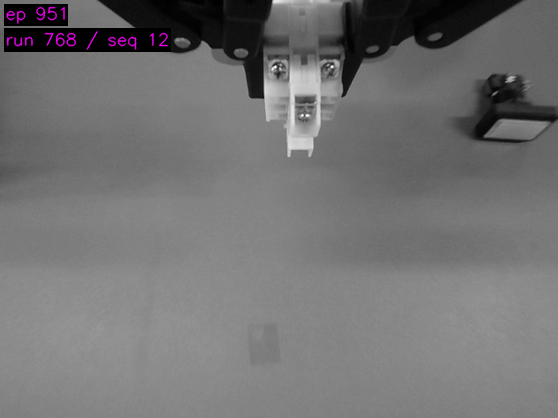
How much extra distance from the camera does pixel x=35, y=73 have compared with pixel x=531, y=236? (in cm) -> 5.3
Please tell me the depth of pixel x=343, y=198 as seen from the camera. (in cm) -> 29.3
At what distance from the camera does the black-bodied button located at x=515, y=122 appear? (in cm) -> 27.8
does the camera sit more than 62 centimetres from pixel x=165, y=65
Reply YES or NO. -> NO
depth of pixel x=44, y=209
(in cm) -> 29.8
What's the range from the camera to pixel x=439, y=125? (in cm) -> 30.8
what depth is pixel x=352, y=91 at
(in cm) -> 32.0
